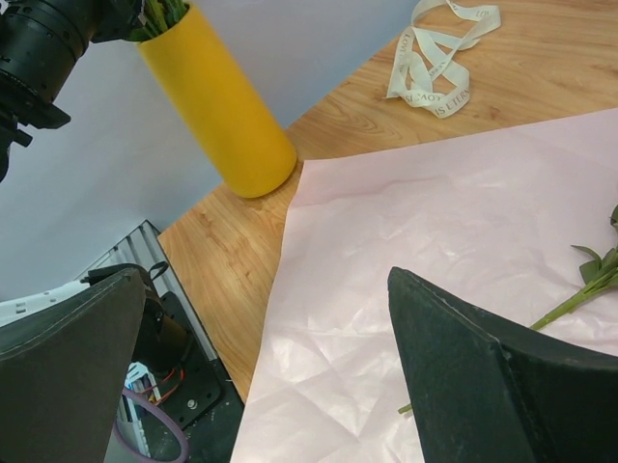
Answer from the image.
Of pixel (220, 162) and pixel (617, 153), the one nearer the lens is pixel (617, 153).
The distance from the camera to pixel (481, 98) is 579 mm.
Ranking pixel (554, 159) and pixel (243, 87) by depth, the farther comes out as pixel (243, 87).
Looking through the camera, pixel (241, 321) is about 511 mm away.
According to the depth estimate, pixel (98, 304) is 105 mm from the camera.
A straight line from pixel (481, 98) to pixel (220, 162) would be 367 mm long.
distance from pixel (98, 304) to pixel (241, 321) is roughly 417 mm
